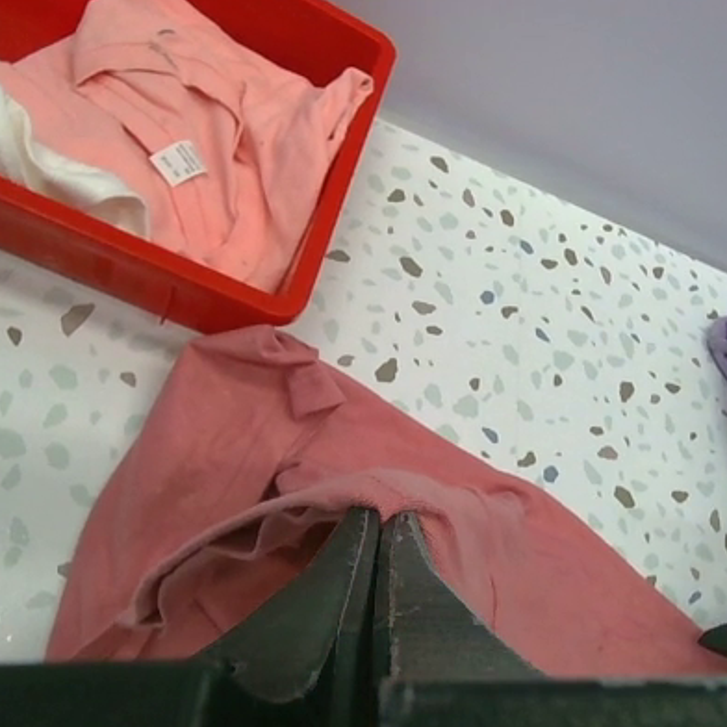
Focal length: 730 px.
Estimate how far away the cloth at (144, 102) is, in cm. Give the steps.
True size ≈ 21.7 cm
Opposite edges: (39, 52), (320, 187)
Size in the image = √((320 − 39)² + (187 − 52)²) = 312 px
Distance = focal length × true size ÷ size in the image = 730 × 21.7 ÷ 312 = 50.8 cm
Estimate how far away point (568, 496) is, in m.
0.553
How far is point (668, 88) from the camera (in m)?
0.626
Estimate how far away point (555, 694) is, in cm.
3.3
